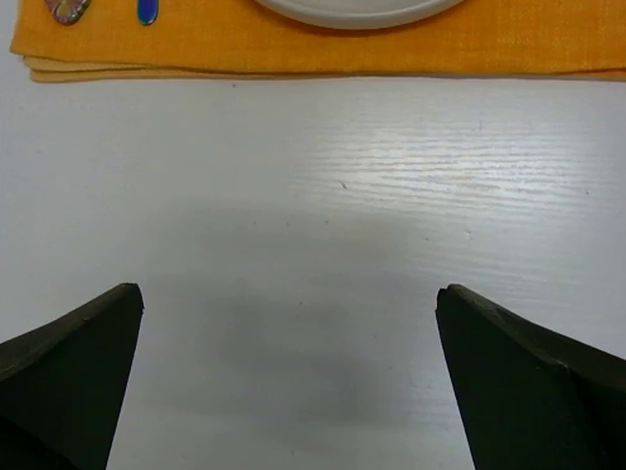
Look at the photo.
Question: which of pixel [272, 66] and pixel [513, 347] does the camera see from farther away
Reply in plain English.
Answer: Probably pixel [272, 66].

Question: does the camera sit more than 610 mm from pixel [372, 140]
Answer: no

Question: What is the depth value of pixel [480, 144]? Reply in plain English.
Answer: Roughly 239 mm from the viewpoint.

Question: quick q: pixel [190, 427] under 130 mm from the cam?
Answer: no

Question: Pixel [242, 294] — depth? Reply in plain English.
Answer: Pixel [242, 294] sits about 259 mm away.

